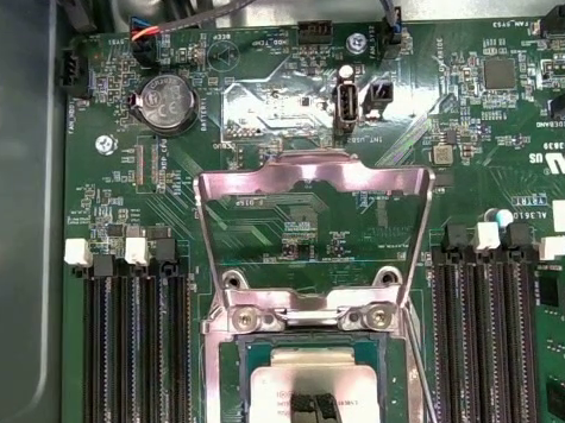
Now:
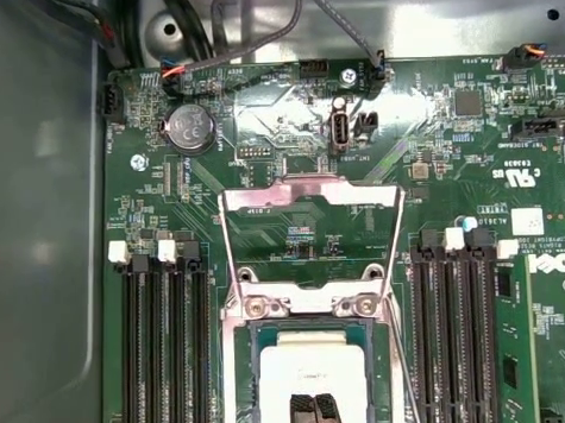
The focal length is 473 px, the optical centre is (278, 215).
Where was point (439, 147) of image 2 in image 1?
[465, 127]
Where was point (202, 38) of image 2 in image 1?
[184, 0]
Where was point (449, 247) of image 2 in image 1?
[481, 246]
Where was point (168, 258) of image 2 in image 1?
[137, 259]
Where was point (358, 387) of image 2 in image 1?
[369, 416]
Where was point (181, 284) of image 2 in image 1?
[155, 291]
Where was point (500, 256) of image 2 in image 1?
[543, 257]
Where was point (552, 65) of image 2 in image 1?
out of view
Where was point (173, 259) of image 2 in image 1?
[143, 261]
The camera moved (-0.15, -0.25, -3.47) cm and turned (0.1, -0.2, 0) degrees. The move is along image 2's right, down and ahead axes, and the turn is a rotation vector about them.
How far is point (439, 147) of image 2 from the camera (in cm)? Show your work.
Match in image 1: (465, 127)
Lens distortion: small
Corrected for the turn = (465, 127) rotated by (-0.1, 0.2, 0) degrees = (467, 128)
Disparity in x = 467 - 439 = 28 px
Pixels from centre = 467 - 278 = 189 px
Depth = (focal length * move right - pixels from centre * move ahead) / disparity = (473 * (-0.15) - 189 * (-3.47)) / 28 = (-70.95 - (-655.83)) / 28 = 584.88 / 28 = 20.9 cm
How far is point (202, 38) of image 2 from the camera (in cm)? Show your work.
Match in image 1: (184, 0)
Lens distortion: small
Corrected for the turn = (184, 0) rotated by (-0.1, 0.2, 0) degrees = (186, 1)
Disparity in y = 1 - 38 = -37 px
Pixels from centre = 1 - 215 = -214 px
Depth = (focal length * move down - pixels from centre * move ahead) / disparity = (473 * (-0.25) - (-214) * (-3.47)) / (-37) = (-118.25 - 742.58) / (-37) = -860.83 / (-37) = 23.3 cm
